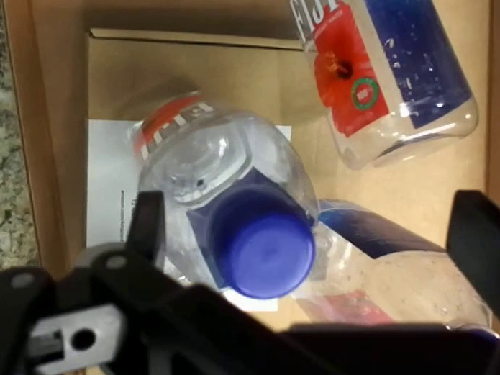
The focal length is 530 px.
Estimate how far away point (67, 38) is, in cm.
32.6
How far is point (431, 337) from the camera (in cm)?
9.4
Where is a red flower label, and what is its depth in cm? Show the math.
Position in the image: (344, 72)
Edges: (322, 18), (363, 127)
Apparent size = √((363 − 322)² + (127 − 18)²) = 116 px
Actual size ≈ 6.2 cm
Depth = focal length × actual size ÷ apparent size = 530 × 6.2 ÷ 116 = 28.3 cm
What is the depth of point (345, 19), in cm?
26.7
